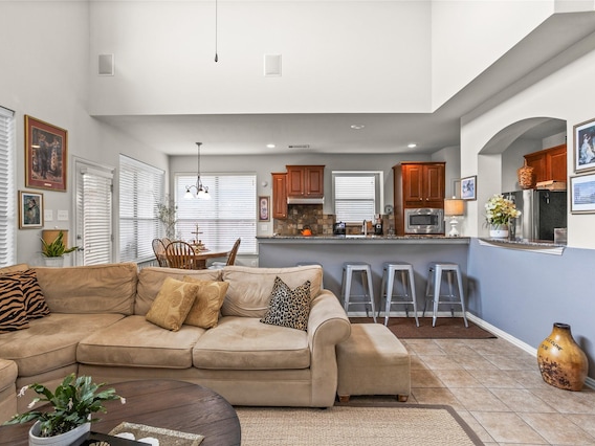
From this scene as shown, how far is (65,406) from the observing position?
3.80 feet

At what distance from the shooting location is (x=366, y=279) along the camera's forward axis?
4.53 meters

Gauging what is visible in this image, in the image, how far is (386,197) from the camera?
23.2 ft

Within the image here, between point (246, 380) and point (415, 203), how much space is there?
5045mm

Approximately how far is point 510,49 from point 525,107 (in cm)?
81

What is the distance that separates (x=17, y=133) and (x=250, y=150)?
12.8 feet

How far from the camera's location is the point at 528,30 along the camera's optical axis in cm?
256

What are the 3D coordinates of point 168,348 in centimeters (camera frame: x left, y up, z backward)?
(86, -84, -223)

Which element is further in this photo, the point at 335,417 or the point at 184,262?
the point at 184,262

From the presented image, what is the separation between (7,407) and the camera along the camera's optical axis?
1.91 m

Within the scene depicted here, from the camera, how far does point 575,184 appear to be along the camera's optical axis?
2.74 metres

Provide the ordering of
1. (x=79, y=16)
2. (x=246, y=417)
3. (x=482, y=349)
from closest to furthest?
(x=246, y=417) < (x=482, y=349) < (x=79, y=16)

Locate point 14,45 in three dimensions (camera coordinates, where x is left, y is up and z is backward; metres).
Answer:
(2.67, 1.67, -3.11)

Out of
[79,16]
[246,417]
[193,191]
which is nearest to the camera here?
[246,417]

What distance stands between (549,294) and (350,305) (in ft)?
7.16

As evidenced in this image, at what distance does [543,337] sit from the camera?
10.2ft

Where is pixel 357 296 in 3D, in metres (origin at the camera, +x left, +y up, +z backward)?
(-0.80, -0.99, -4.53)

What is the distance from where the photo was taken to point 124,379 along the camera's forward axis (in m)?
2.26

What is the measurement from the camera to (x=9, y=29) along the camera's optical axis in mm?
3062

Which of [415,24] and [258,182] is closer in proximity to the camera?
[415,24]

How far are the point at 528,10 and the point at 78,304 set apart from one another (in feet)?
14.1

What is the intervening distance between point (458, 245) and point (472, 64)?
219 cm
